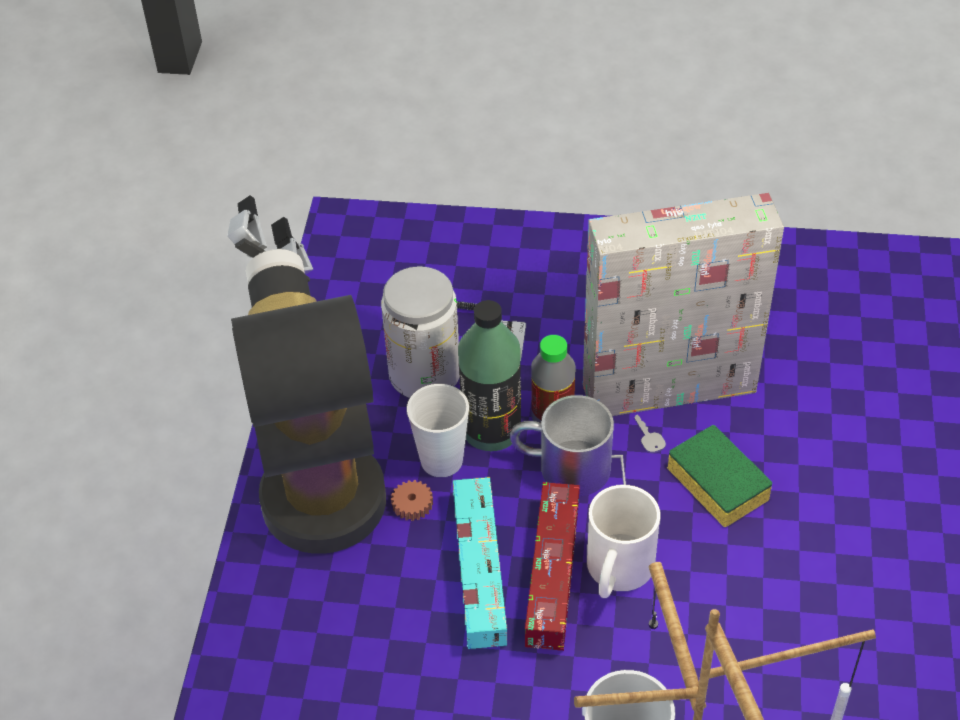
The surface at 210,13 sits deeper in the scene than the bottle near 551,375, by 1.87 metres.
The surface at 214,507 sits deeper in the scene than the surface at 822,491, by 0.96 metres.
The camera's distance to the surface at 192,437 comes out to 2.87 metres.
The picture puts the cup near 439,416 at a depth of 1.83 metres.
